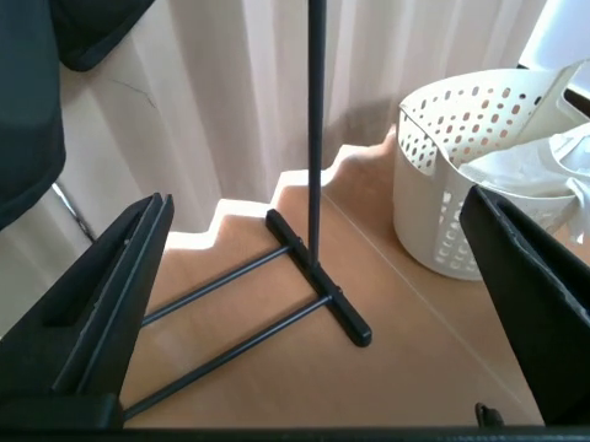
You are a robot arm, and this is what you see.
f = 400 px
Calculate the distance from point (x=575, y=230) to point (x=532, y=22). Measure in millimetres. ~831 millimeters
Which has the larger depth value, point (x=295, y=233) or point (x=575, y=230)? Point (x=295, y=233), by depth.
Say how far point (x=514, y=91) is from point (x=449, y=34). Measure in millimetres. roughly 252 millimeters
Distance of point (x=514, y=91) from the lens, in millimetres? Depth: 923 millimeters.
